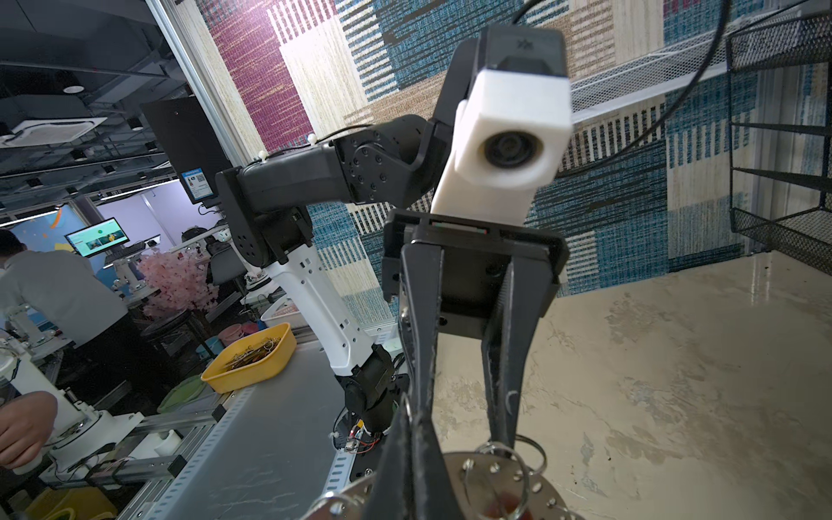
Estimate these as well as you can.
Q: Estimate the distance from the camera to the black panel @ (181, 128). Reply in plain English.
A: Seen from the camera, the black panel @ (181, 128) lies at a depth of 28.7 inches.
